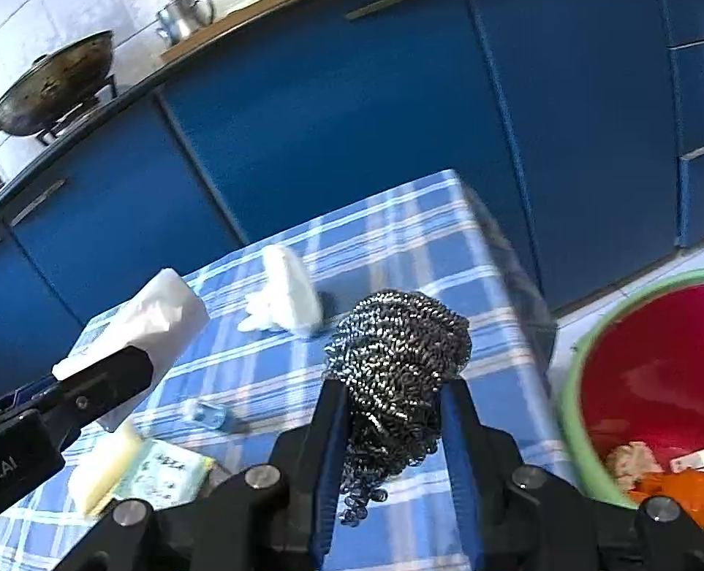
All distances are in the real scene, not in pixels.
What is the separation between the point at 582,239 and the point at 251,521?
875 millimetres

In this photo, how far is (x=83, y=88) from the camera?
72.0 centimetres

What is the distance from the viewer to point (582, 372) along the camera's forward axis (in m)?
0.278

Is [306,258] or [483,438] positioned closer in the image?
[483,438]

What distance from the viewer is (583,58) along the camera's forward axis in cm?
59.0

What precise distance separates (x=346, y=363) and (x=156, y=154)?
60.6cm

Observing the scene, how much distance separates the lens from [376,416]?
0.115 m

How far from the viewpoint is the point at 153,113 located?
577 mm

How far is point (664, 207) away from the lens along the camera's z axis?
778 millimetres

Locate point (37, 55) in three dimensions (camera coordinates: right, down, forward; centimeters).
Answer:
(-86.1, -60.2, 86.4)

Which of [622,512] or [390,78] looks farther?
[390,78]

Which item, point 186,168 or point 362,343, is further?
point 186,168

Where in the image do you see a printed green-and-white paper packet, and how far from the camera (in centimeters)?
(172,471), 25.5 centimeters

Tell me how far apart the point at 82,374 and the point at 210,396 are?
20.9 cm

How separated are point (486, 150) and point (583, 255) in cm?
33.2

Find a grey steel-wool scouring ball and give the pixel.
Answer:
[398, 358]

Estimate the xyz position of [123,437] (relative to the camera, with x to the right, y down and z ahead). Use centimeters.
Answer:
(-18.5, 12.0, 31.1)

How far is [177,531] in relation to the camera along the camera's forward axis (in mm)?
70

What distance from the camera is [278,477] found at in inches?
3.12
